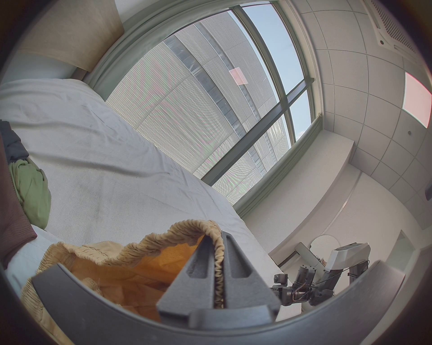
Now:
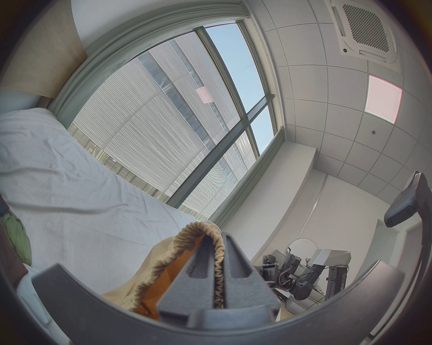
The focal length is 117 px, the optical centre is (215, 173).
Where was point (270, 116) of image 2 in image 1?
[308, 101]
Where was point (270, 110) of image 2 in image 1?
[309, 94]
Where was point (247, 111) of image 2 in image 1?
[286, 93]
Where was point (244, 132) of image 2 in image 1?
[281, 117]
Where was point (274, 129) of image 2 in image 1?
[312, 116]
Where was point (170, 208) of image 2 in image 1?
[205, 185]
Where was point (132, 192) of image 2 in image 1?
[172, 164]
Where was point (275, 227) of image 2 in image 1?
[304, 218]
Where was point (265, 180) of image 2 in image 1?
[299, 169]
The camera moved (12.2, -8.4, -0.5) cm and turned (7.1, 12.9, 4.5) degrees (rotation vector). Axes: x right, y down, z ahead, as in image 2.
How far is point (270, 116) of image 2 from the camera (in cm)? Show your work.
Match in image 1: (308, 101)
Lens distortion: too large to triangulate
Depth ≈ 223.1 cm
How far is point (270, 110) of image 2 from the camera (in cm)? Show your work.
Match in image 1: (309, 94)
Lens distortion: too large to triangulate
Depth ≈ 212.0 cm
